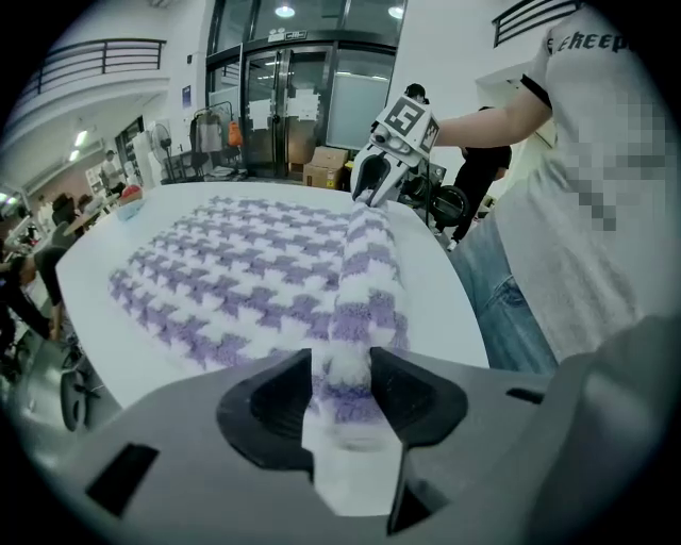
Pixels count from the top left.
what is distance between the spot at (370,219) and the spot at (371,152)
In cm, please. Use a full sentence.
Between the spot at (370,219) and the spot at (371,152), the distance is 14.9 cm.
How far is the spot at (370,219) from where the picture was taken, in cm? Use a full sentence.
The spot at (370,219) sits 23.0 cm from the camera.
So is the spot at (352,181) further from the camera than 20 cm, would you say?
Yes.
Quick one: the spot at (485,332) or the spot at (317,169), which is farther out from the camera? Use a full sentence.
Looking at the spot at (317,169) and the spot at (485,332), the one further back is the spot at (317,169).
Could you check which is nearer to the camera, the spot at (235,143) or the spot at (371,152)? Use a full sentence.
Measured from the camera, the closer of the spot at (235,143) and the spot at (371,152) is the spot at (371,152).
